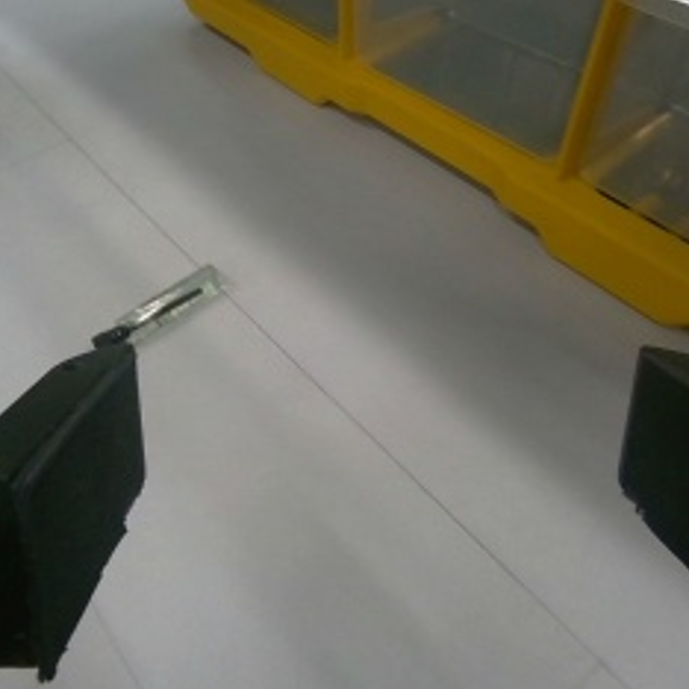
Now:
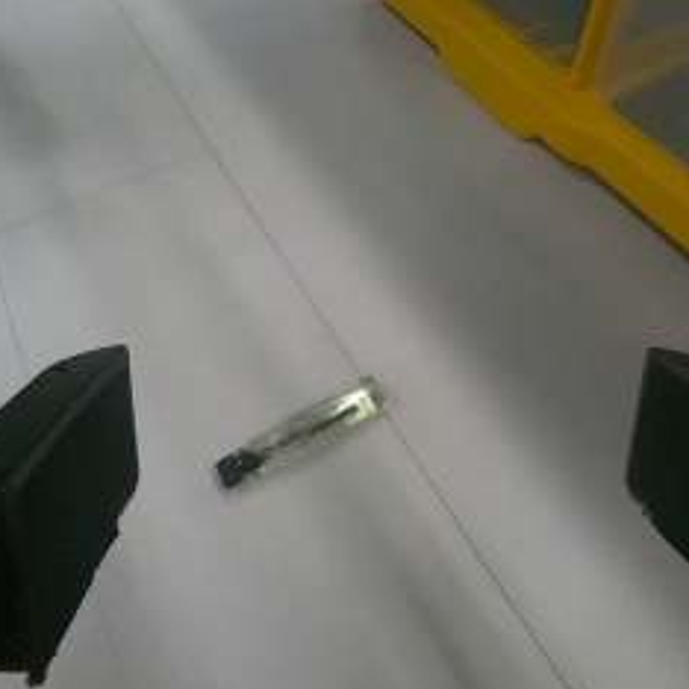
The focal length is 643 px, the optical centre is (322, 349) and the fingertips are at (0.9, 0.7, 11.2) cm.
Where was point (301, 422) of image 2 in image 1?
[158, 304]
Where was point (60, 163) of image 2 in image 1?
out of view
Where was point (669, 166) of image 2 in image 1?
[416, 100]
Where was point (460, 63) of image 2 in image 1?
[267, 58]
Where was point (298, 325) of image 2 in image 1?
[151, 244]
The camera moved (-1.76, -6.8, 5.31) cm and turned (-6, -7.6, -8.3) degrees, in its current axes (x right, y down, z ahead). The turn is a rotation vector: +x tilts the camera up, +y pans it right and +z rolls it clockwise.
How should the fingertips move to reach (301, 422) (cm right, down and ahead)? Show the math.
Same point in image 1: (158, 304)
Lens distortion: small
Corrected for the turn = (158, 304) rotated by (6, 7.6, 8.3) degrees = (257, 221)
Shift in y = 221 - 422 = -201 px
Pixels from centre = 221 - 349 = -128 px
Depth = (focal length * move down - pixels from centre * move ahead) / shift = (643 * (-6.8) - (-128) * 5.31) / (-201) = (-4372.4 - (-679.68)) / (-201) = -3692.72 / (-201) = 18.4 cm
Right of the camera = (x - centre x) * depth / focal length = (301 - 322) * 18.4 / 643 = -0.6 cm
Down from the camera = (y - centre y) * depth / focal length = (422 - 349) * 18.4 / 643 = 2.1 cm
Offset = (right, down, depth) - fingertips = (-0.6, 2.1, 18.4) - (0.9, 0.7, 11.2) = (-1.5, 1.4, 7.2) cm
Between the fingers? no
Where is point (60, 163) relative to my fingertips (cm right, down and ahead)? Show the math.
Same point in image 1: out of view, so can't triangulate
Depth by eye ≈ 25.7 cm
Right of the camera = (x - centre x) * depth / focal length = (60 - 322) * 25.7 / 643 = -10.5 cm
Down from the camera = (y - centre y) * depth / focal length = (163 - 349) * 25.7 / 643 = -7.4 cm
Offset = (right, down, depth) - fingertips = (-10.5, -7.4, 25.7) - (0.9, 0.7, 11.2) = (-11.4, -8.1, 14.5) cm
Between the fingers? no
